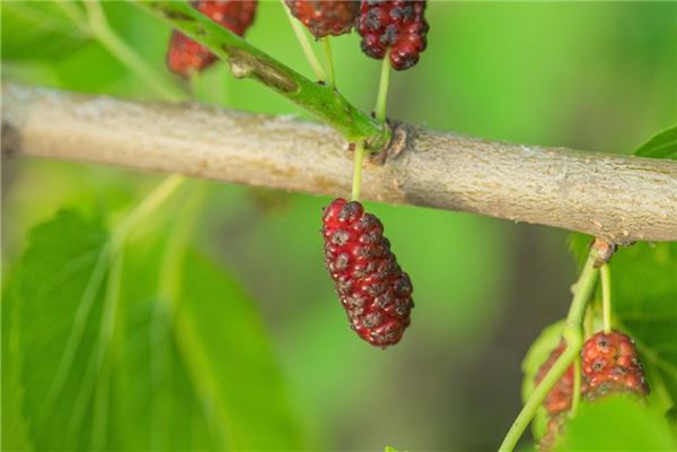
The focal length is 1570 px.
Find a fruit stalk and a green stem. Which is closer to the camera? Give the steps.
Fruit stalk: at (606, 296), depth ≈ 25.1 cm
Green stem: at (146, 208), depth ≈ 33.1 cm
Depths: 25.1 < 33.1
Closer: fruit stalk
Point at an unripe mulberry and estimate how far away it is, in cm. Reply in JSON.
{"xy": [366, 274], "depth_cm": 24.4}
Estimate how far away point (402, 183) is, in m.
0.27
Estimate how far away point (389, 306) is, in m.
0.25
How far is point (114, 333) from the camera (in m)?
0.34
